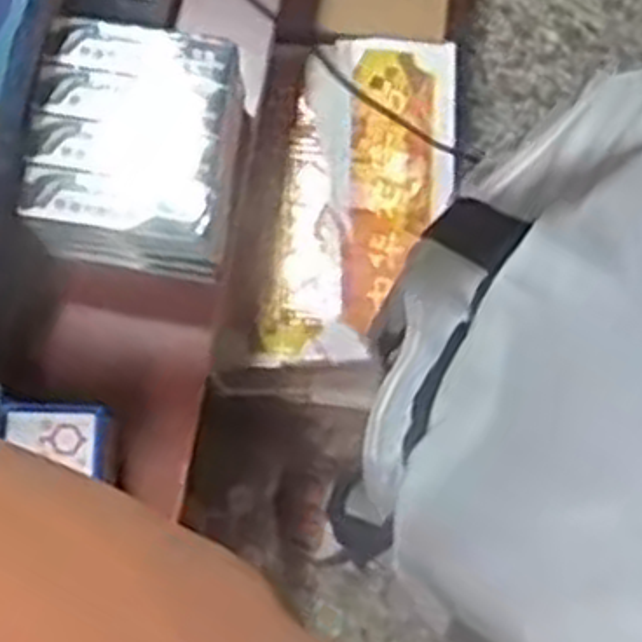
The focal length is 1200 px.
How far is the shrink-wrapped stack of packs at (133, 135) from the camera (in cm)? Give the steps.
Endpoints: (155, 28), (114, 267)
Actual size ≈ 17.1 cm
Size in the image = sqrt((155 - 114)^2 + (267 - 28)^2) = 242 px
Distance from the camera = focal length * actual size / size in the image = 1200 * 17.1 / 242 = 84.8 cm
